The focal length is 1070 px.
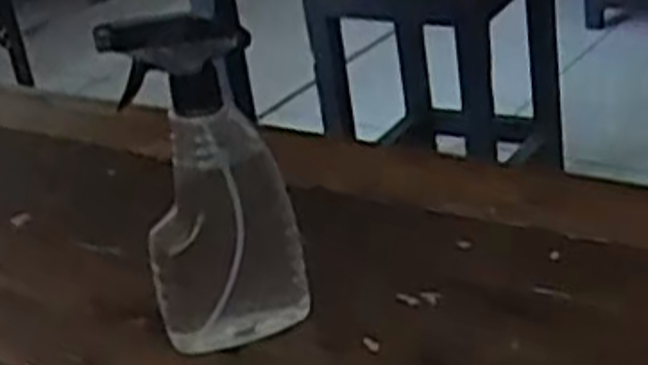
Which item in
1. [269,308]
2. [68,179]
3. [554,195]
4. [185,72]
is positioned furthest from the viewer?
[68,179]

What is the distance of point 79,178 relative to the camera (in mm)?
1022

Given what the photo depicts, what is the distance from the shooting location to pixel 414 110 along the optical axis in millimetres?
2044

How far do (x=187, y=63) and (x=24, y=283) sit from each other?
282 mm

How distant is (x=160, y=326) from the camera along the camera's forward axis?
29.19 inches

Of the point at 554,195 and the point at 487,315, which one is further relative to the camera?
the point at 554,195

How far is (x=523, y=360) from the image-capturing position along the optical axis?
0.653 metres

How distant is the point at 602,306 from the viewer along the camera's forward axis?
0.693 metres

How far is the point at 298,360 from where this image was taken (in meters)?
0.689

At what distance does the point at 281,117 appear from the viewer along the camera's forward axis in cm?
201.7

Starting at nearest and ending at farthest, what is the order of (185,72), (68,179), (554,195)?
(185,72)
(554,195)
(68,179)

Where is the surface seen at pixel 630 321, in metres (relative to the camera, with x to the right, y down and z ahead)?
(0.194, 0.088, 0.668)

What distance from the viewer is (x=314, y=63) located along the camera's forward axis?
1779 mm

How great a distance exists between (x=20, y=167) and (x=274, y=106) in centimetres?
99.3

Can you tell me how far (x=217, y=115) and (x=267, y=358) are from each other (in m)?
0.160

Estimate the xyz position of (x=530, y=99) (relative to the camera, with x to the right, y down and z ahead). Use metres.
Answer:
(0.354, -0.143, 1.825)

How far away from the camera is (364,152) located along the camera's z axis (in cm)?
94.4

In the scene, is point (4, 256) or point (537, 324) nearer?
point (537, 324)

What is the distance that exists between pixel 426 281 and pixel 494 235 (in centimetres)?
7.8

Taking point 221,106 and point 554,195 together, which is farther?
point 554,195

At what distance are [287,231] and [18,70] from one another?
1.480 metres

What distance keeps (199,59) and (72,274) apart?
0.855ft

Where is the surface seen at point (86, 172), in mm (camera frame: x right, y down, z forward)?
(-221, -9, 1022)
